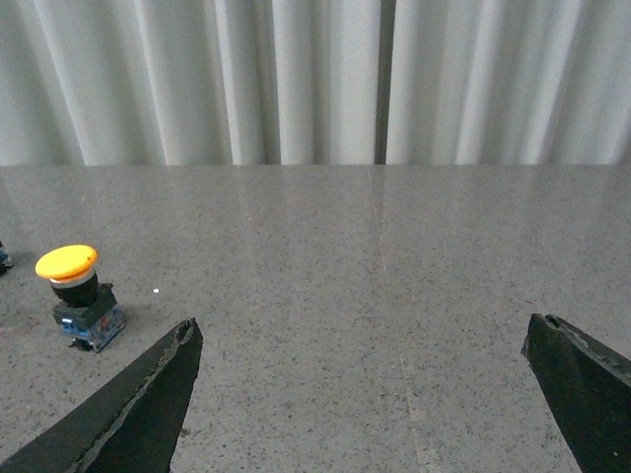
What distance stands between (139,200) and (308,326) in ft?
1.159

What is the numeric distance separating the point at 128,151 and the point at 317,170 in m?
0.344

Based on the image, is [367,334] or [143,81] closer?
[367,334]

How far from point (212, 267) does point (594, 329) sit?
0.349m

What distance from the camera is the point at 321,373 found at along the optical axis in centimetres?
29.1

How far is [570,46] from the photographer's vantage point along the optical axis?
0.594 meters

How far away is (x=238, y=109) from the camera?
0.648m

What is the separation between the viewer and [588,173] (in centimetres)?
63.1

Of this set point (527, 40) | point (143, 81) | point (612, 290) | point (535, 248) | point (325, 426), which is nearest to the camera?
point (325, 426)

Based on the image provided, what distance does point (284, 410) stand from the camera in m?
0.265

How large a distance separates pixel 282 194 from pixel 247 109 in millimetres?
182

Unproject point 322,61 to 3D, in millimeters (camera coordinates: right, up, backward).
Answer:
(10, 276, -632)

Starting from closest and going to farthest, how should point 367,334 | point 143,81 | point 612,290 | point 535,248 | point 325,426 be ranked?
point 325,426 → point 367,334 → point 612,290 → point 535,248 → point 143,81

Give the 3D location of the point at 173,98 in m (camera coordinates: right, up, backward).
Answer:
(-0.229, 0.223, -0.650)

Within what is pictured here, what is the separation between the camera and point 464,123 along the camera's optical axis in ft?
2.160

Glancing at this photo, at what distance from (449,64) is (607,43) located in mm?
236

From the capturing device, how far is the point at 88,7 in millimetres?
603

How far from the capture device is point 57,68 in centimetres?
62.5

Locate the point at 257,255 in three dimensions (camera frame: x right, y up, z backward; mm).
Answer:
(-62, -20, -432)

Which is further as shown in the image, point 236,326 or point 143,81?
point 143,81

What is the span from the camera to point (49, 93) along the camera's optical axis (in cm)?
68.4

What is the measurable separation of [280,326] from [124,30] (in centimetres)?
56.2

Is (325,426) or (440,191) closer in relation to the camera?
(325,426)
